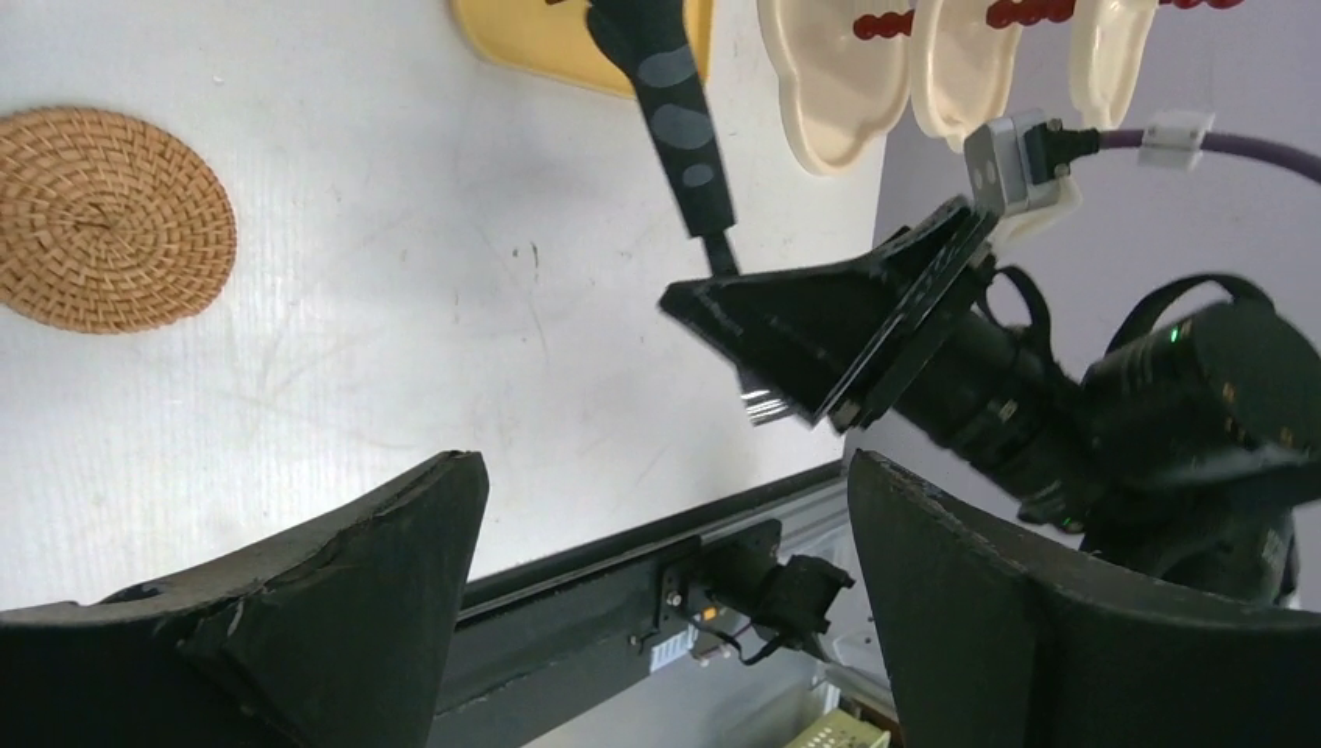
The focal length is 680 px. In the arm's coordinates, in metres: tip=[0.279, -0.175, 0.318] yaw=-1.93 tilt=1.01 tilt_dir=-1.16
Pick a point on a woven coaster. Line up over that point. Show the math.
Woven coaster: at (117, 214)
Going straight down, the gripper lands at: (232, 325)
Offset right in the image: about -0.039 m
Offset up in the image: about 0.056 m
Image right, in the arm's axes = (cos(yaw), sin(yaw)) = (cos(-1.93), sin(-1.93)) = (-0.352, -0.936)
Image up, in the arm's axes = (-sin(yaw), cos(yaw)) = (0.936, -0.352)
Move = offset right * image right + offset up * image up = -0.039 * (-0.352, -0.936) + 0.056 * (0.936, -0.352) = (0.066, 0.017) m
Goal = tip + move = (0.279, -0.175) + (0.066, 0.017) = (0.345, -0.158) m
Distance to move = sqrt(0.066^2 + 0.017^2) = 0.068 m
Lined up before moving (within 0.02 m)? 0.068 >= 0.02, so no
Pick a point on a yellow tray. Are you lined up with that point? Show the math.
Yellow tray: at (530, 35)
Going straight down, the gripper lands at: (232, 325)
Offset right in the image: about 0.186 m
Offset up in the image: about 0.166 m
Image right, in the arm's axes = (cos(yaw), sin(yaw)) = (cos(-1.93), sin(-1.93)) = (-0.352, -0.936)
Image up, in the arm's axes = (-sin(yaw), cos(yaw)) = (0.936, -0.352)
Move = offset right * image right + offset up * image up = 0.186 * (-0.352, -0.936) + 0.166 * (0.936, -0.352) = (0.090, -0.233) m
Goal = tip + move = (0.279, -0.175) + (0.090, -0.233) = (0.369, -0.408) m
Distance to move = sqrt(0.090^2 + (-0.233)^2) = 0.250 m
Lined up (within 0.02 m)? 0.250 >= 0.02, so no
